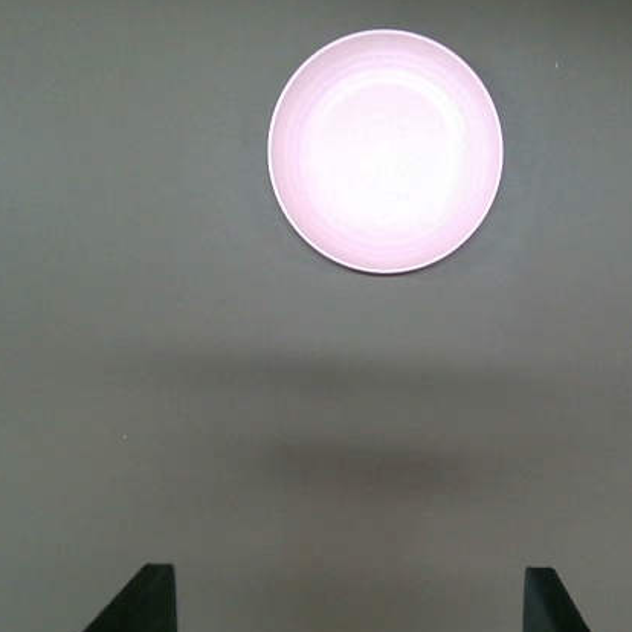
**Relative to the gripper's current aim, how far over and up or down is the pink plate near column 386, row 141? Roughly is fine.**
1cm right; 22cm up

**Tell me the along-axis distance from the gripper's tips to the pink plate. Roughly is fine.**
37cm

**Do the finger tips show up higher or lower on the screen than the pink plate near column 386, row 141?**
lower

